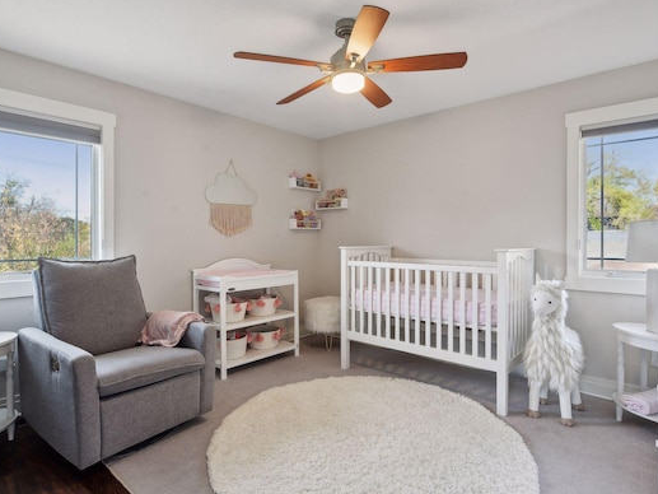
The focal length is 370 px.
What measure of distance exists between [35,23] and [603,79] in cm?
360

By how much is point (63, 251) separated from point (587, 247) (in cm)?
388

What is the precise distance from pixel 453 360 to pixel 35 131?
3263 mm

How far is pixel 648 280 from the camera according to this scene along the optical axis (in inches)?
84.9

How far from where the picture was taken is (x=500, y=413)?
2.35 m

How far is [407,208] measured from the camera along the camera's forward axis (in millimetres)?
3695

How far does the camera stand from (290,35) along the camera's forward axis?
2.15 metres

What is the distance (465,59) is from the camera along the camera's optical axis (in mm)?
1823

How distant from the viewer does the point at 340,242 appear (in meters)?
4.28

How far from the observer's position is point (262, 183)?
3864 millimetres

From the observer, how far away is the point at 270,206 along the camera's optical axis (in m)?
3.94

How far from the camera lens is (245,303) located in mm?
3169

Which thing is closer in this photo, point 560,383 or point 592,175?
point 560,383

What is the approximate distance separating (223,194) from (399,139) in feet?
5.92

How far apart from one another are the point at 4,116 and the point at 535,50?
339 cm

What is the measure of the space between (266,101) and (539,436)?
3089 mm

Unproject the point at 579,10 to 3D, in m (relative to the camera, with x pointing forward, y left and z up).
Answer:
(1.92, -1.29, 1.22)

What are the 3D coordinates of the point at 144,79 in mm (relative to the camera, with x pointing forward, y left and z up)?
(2769, 1381, 1252)

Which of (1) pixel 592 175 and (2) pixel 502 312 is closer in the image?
(2) pixel 502 312

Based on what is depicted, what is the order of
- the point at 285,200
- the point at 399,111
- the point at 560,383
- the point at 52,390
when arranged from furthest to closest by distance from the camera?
the point at 285,200 > the point at 399,111 > the point at 560,383 > the point at 52,390

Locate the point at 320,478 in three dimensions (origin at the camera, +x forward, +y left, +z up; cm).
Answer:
(169, 4, -105)

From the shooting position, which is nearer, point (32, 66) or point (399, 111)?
point (32, 66)

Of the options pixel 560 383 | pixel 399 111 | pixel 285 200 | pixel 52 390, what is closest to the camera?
pixel 52 390
